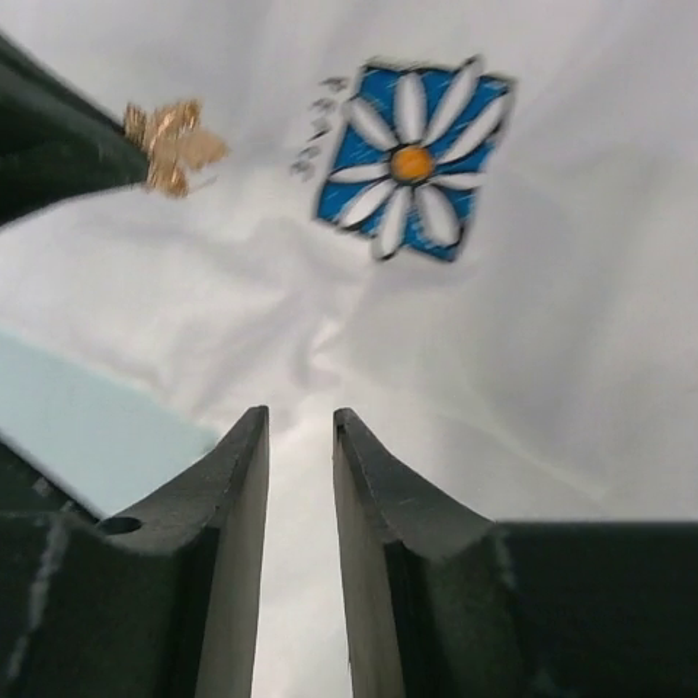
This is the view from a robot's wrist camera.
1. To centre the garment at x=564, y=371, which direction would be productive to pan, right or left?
right
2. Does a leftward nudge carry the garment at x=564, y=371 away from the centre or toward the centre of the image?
toward the centre
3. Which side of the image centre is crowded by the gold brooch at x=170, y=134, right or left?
left
